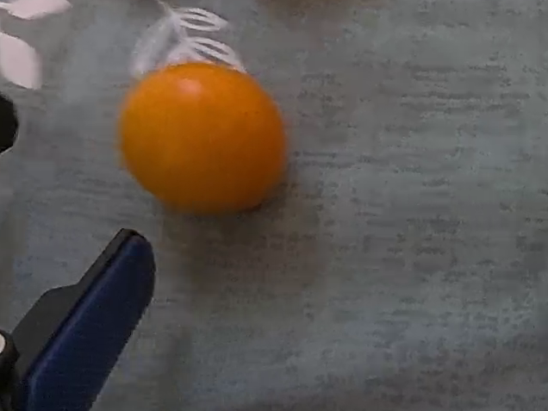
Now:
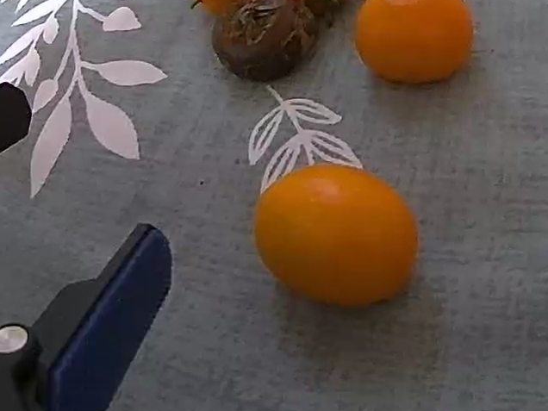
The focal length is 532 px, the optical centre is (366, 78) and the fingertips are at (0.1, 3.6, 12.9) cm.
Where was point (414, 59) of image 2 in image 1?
out of view
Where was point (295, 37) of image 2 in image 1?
out of view
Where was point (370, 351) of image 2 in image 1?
[239, 267]
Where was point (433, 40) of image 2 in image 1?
out of view
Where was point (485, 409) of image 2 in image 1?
[364, 331]
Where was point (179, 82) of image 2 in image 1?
[77, 7]
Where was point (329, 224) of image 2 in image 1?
[191, 127]
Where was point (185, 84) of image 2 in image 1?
[82, 9]
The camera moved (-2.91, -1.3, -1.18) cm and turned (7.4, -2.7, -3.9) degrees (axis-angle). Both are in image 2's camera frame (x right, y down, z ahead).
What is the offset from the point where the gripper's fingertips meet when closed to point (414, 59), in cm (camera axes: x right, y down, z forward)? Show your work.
Same point in image 1: out of view, so can't triangulate
Estimated depth ≈ 17.9 cm
Right of the camera = (x - centre x) · depth / focal length = (414 - 366) · 17.9 / 532 = 1.6 cm
Down from the camera = (y - centre y) · depth / focal length = (59 - 78) · 17.9 / 532 = -0.6 cm
From the fingertips = (right, down, depth) - fingertips = (1.6, -0.6, 17.9) - (0.1, 3.6, 12.9) = (1.5, -4.2, 5.0) cm
Between the fingers? no
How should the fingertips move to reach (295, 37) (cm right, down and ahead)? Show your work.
Same point in image 1: out of view, so can't triangulate
Estimated depth ≈ 20.0 cm
Right of the camera = (x - centre x) · depth / focal length = (295 - 366) · 20.0 / 532 = -2.7 cm
Down from the camera = (y - centre y) · depth / focal length = (37 - 78) · 20.0 / 532 = -1.5 cm
From the fingertips = (right, down, depth) - fingertips = (-2.7, -1.5, 20.0) - (0.1, 3.6, 12.9) = (-2.8, -5.1, 7.1) cm
Between the fingers? no
